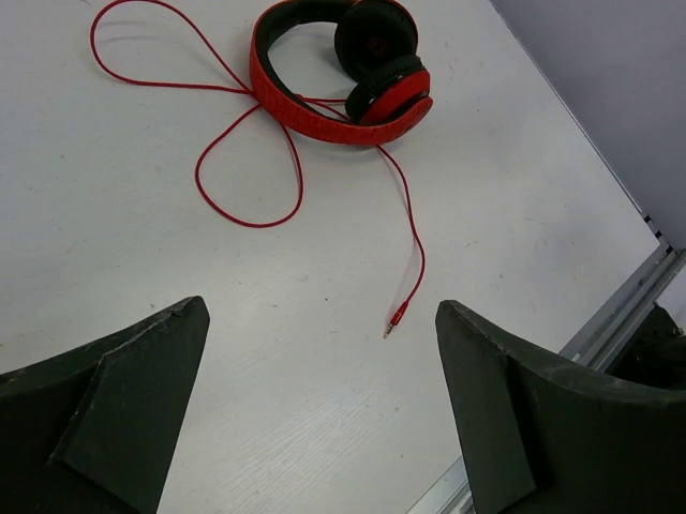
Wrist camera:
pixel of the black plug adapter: no black plug adapter visible
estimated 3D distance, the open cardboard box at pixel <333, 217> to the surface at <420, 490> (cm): not in view
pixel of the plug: <393, 322>
